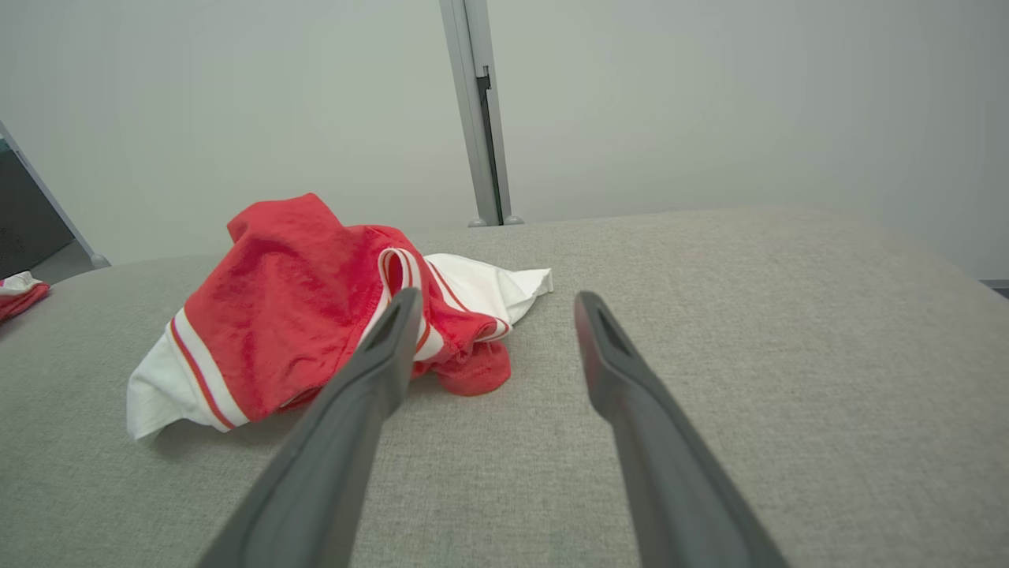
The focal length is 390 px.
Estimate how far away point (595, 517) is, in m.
0.167
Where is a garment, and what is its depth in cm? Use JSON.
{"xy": [264, 334], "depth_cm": 19.7}
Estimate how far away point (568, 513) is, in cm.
17.0
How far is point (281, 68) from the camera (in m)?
0.633
